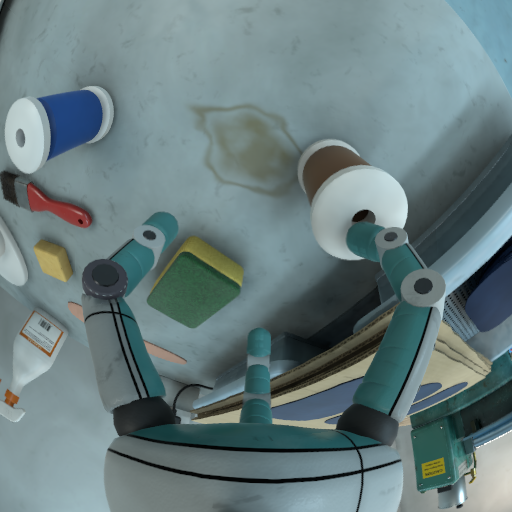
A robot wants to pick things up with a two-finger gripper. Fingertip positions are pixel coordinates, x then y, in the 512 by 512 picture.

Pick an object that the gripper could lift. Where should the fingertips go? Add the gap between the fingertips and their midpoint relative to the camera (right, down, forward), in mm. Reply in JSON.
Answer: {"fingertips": [[175, 243], [242, 285]], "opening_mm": 78, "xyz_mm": [-44, 9, 216]}

